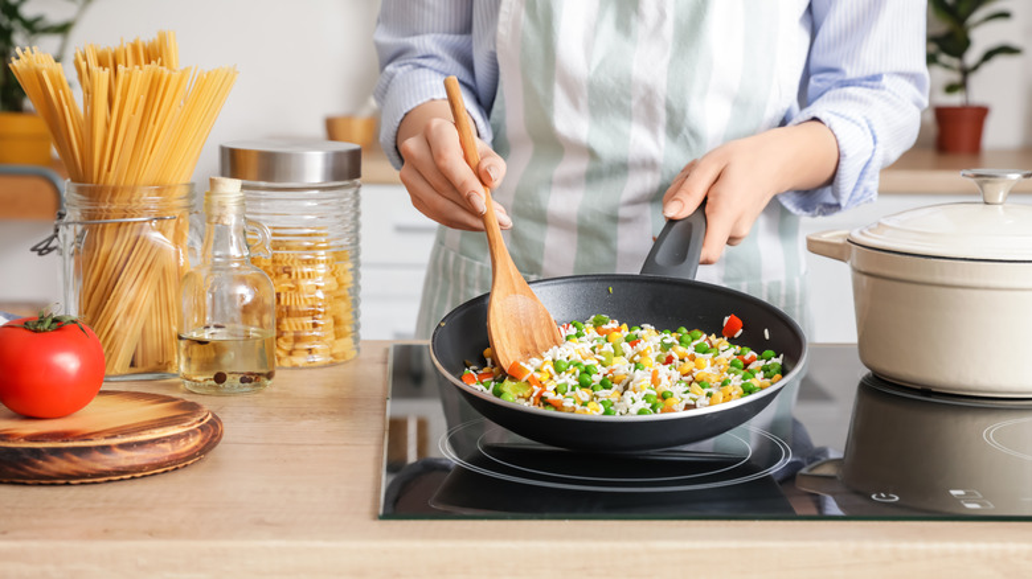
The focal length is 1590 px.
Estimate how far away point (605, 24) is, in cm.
149.5
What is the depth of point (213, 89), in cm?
119.6
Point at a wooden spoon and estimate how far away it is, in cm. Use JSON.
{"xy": [508, 286], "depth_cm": 119.6}
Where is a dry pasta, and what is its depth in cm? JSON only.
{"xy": [123, 160], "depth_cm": 119.0}
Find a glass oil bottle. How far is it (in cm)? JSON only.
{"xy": [226, 302], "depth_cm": 121.8}
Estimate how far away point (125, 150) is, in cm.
118.6
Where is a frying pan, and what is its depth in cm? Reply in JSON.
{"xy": [629, 308], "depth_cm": 127.6}
